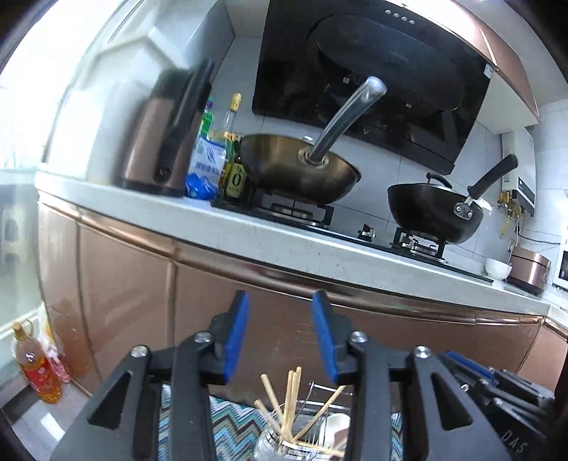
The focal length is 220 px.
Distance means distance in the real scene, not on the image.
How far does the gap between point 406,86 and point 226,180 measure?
0.693 metres

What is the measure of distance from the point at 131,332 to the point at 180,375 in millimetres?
383

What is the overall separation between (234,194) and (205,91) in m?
0.426

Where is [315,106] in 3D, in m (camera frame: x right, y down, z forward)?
(0.129, -0.500, 0.706)

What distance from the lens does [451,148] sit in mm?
649

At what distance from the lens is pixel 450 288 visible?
0.265 meters

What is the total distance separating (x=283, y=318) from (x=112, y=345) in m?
0.395

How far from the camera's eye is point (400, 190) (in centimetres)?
50.7

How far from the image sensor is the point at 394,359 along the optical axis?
7.0cm

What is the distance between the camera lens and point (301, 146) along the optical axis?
15.60 inches

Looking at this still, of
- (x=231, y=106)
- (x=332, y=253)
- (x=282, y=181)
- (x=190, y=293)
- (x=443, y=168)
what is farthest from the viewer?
(x=443, y=168)

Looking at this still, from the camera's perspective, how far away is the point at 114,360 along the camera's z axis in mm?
336

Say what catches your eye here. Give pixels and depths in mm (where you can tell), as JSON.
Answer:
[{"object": "steel wok", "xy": [298, 166], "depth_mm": 432}, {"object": "kettle", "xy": [159, 134], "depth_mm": 312}, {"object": "oil bottle", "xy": [36, 365]}, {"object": "metal wire utensil holder", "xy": [305, 440]}, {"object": "white counter", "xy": [248, 233], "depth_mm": 270}, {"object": "zigzag-patterned cloth", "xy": [231, 426]}]

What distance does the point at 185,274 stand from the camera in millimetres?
289

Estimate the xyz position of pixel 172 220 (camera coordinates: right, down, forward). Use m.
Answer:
(-0.150, -0.026, 0.272)

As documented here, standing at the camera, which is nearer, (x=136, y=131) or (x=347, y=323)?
(x=347, y=323)

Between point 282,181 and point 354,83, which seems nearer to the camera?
point 282,181

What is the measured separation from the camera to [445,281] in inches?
10.40
